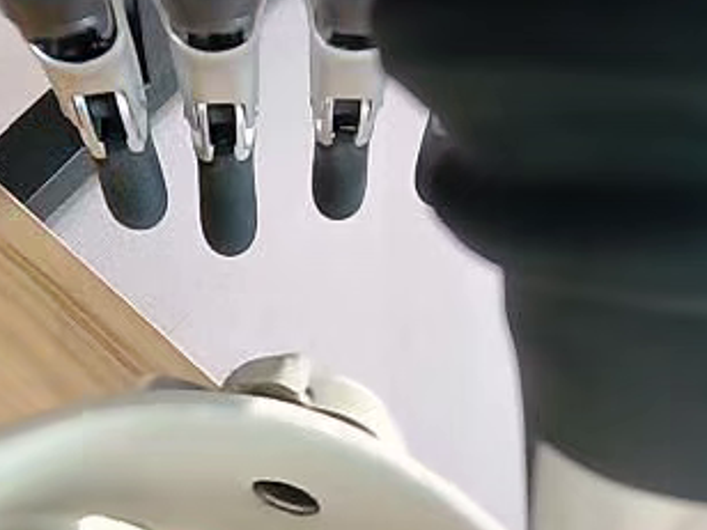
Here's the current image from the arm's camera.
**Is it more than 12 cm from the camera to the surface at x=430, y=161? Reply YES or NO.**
NO

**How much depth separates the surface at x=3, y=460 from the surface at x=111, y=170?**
6.5 cm

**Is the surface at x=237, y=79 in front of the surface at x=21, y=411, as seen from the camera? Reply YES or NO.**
YES

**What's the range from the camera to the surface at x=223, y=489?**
9.3 cm

